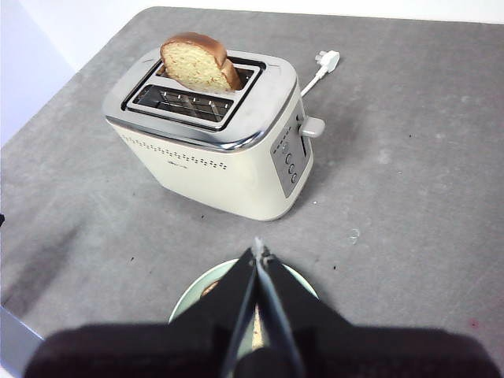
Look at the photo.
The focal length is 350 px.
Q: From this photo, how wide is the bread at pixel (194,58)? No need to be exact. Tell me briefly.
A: 7 centimeters or so.
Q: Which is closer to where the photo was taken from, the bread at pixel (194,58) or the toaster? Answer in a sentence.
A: The toaster is the nearer one.
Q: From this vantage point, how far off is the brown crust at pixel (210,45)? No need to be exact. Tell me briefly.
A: Roughly 43 centimeters from the viewpoint.
